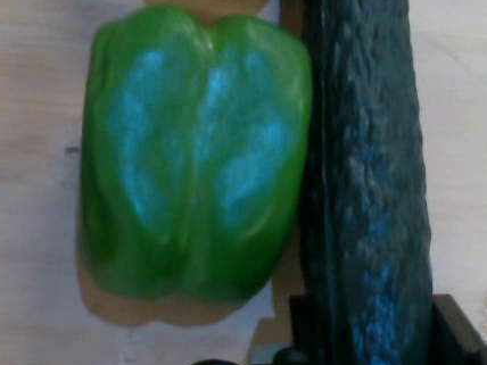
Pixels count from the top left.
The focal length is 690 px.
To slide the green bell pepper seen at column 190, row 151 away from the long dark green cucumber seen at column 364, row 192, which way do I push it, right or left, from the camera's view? left
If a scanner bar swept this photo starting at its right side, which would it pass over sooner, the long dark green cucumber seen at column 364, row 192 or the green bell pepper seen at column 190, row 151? the long dark green cucumber
